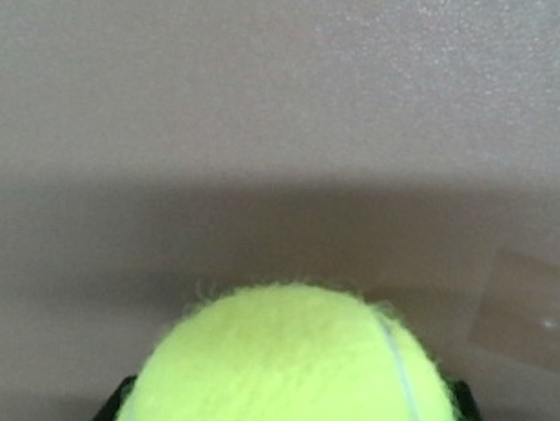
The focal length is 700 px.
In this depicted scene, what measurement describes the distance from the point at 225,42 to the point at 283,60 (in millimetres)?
14

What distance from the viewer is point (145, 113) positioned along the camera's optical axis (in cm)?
16.7

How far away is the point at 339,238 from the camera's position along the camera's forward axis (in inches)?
6.33

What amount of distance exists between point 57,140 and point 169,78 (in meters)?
0.031

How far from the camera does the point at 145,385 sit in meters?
0.127

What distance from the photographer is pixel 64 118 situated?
171mm

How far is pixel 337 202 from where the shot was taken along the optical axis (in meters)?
0.160

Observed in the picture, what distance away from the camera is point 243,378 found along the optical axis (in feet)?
0.386

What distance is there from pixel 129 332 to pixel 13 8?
0.270ft

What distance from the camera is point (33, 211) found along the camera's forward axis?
17.5 cm

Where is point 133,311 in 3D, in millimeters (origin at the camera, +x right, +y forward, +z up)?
(-34, 172, -24)

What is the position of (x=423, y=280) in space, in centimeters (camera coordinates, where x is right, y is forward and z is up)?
(3.2, 15.8, -1.6)

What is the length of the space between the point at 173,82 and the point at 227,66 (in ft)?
0.044

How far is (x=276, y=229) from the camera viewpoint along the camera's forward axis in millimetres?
163

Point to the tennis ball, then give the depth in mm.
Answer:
[290,416], 113 mm

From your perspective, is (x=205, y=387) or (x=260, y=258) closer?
(x=205, y=387)
